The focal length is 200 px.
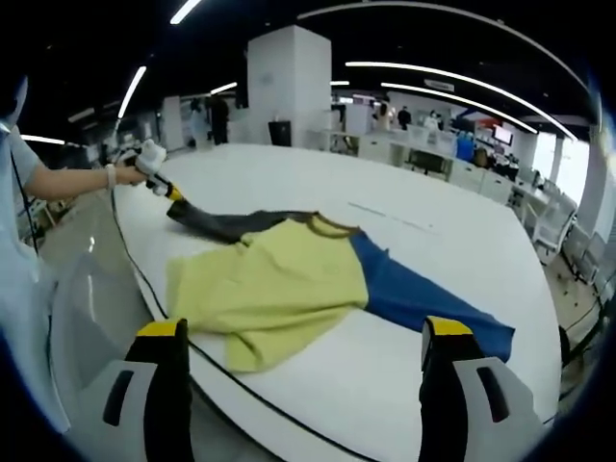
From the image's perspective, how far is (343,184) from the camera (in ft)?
2.484

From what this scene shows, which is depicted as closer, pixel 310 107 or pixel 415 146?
pixel 415 146

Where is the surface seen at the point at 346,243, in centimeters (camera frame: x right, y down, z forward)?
(9.2, 2.5, 43.7)

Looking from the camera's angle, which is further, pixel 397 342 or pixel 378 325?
pixel 378 325

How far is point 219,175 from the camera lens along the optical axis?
0.883 meters

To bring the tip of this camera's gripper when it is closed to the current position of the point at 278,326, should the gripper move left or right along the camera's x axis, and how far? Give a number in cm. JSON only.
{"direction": "left", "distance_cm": 4.8}

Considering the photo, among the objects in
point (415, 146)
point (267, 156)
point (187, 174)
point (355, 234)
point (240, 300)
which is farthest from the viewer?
point (415, 146)

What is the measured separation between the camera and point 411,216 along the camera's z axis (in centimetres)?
55.1

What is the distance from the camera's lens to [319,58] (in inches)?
95.67

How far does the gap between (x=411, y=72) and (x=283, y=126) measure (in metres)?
4.549

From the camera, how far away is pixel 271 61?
2312mm

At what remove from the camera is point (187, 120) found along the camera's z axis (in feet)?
15.949

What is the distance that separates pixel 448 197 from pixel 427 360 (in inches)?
33.79

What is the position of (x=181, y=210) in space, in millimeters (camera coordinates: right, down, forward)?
(-336, -58, 483)

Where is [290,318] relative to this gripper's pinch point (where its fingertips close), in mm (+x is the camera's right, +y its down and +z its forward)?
(-32, 70, 149)

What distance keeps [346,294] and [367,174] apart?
27.45 inches

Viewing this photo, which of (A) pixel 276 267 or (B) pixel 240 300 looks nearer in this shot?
(B) pixel 240 300

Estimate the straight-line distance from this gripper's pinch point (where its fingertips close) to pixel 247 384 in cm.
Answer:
17.4

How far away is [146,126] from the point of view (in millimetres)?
3942

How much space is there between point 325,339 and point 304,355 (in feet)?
0.129

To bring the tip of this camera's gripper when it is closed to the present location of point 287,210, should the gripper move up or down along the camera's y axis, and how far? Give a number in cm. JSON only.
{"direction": "up", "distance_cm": 11.6}

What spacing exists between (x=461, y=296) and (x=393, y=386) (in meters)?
0.229

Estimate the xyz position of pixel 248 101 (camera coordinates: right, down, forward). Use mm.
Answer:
(-964, -2247, 2912)

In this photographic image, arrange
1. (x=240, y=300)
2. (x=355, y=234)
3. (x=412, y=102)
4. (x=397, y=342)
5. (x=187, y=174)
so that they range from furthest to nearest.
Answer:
(x=412, y=102), (x=187, y=174), (x=355, y=234), (x=240, y=300), (x=397, y=342)

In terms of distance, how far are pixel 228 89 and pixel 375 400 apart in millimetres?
6459

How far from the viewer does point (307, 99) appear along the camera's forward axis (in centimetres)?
264.4

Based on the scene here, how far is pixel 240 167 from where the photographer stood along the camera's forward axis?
97.4 cm
